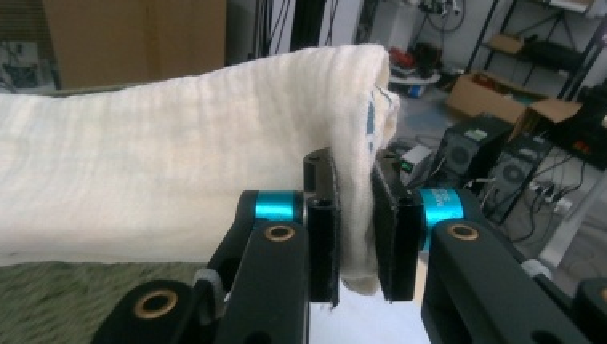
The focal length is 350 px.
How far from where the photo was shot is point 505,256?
0.060 m

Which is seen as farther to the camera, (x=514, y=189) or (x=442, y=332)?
(x=514, y=189)

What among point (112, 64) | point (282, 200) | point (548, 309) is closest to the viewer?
point (548, 309)

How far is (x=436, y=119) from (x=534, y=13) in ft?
3.798

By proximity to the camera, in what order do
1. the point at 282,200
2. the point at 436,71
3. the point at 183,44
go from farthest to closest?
the point at 436,71, the point at 183,44, the point at 282,200

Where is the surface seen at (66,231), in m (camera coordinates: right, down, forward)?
(-0.091, 0.023, 0.136)

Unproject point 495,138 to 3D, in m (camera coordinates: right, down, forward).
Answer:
(0.846, -0.148, 1.498)

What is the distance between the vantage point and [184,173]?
14.7 cm

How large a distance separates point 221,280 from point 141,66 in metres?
1.785

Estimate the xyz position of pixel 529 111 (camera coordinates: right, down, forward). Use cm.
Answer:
(143.8, -38.8, 215.4)

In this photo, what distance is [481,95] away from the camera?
2.319 metres

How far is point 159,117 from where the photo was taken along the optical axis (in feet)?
0.514

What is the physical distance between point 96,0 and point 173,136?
1605mm

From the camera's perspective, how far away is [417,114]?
254.7 cm

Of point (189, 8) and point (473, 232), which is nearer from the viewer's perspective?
point (473, 232)

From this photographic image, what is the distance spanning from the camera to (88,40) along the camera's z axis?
4.752ft

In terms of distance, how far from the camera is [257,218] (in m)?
0.080

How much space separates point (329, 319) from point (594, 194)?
1607 millimetres

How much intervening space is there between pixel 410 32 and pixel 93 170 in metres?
3.307

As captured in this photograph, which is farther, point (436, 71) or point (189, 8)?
point (436, 71)

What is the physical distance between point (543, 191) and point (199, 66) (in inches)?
75.75

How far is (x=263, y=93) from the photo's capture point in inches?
5.57

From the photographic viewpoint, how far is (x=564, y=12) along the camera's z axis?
2440 mm
